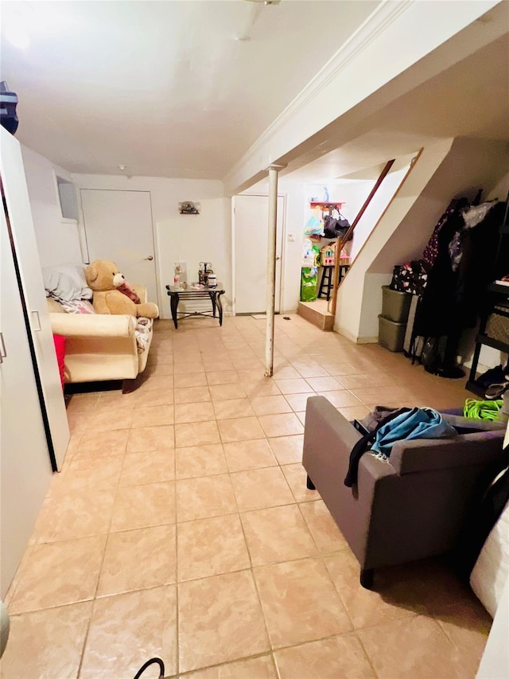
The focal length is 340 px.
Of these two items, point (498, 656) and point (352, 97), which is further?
point (352, 97)

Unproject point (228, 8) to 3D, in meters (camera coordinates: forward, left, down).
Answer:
(1.28, 0.10, -1.27)

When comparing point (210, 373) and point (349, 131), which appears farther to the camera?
point (210, 373)

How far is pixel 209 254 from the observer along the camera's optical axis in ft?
17.5

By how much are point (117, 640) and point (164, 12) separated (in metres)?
2.32

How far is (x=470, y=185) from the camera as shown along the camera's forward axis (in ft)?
10.3

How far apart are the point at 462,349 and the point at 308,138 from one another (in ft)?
9.05

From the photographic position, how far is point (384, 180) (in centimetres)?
425

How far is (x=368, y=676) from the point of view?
3.50 feet

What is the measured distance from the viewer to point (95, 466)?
2020 mm

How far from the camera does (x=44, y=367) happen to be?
1809 mm

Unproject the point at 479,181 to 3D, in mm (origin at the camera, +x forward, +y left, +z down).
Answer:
(3088, -2078, -1458)

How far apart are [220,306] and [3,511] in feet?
12.7

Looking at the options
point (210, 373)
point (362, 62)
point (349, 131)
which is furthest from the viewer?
point (210, 373)

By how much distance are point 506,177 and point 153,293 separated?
14.9ft

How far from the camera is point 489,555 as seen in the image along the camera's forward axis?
1.17 m

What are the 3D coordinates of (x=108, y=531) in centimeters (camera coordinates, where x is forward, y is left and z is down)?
(158, 69, 90)

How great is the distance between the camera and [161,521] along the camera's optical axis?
163 centimetres

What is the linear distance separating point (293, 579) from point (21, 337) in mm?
1636

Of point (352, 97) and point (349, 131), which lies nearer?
point (352, 97)

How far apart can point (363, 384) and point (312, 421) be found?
5.52ft

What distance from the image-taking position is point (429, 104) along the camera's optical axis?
1989 millimetres

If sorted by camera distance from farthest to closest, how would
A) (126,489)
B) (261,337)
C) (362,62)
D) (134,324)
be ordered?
(261,337)
(134,324)
(126,489)
(362,62)
